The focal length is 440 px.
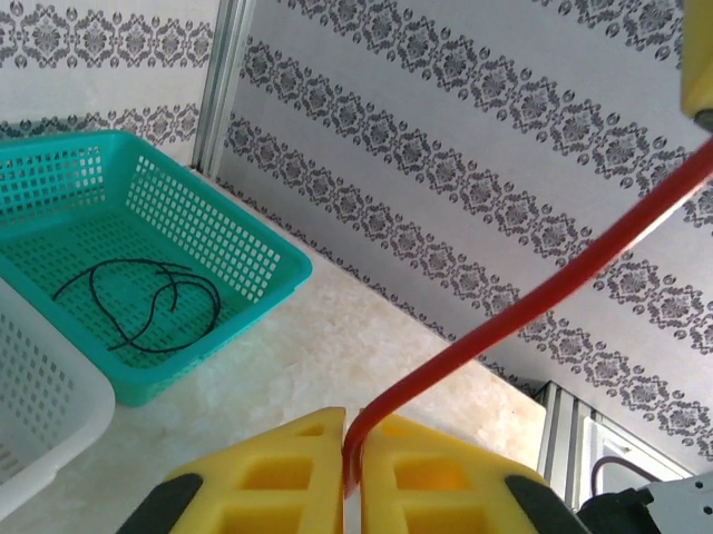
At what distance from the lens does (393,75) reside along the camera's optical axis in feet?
2.065

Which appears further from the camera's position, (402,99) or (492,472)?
(402,99)

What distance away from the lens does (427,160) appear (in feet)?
2.153

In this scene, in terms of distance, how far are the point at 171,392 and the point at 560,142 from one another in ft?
1.816

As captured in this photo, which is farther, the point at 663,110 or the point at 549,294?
the point at 663,110

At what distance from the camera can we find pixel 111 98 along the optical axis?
0.616 meters

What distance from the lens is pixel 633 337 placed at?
0.616 m

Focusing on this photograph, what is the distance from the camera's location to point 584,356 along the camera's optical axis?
65.8 cm

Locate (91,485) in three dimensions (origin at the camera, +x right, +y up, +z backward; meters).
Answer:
(-0.212, -0.178, -0.357)

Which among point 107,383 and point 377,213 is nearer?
point 107,383

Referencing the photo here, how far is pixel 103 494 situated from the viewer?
35.6 centimetres

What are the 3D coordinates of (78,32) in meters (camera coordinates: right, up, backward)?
(-0.330, 0.290, -0.528)

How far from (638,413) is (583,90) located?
0.477 metres

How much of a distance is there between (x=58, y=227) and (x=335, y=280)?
38.3 cm

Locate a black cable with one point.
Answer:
[146, 302]

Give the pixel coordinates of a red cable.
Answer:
(524, 306)

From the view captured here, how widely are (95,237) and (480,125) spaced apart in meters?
0.535

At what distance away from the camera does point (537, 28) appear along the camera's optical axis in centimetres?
52.7

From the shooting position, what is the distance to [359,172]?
716 mm
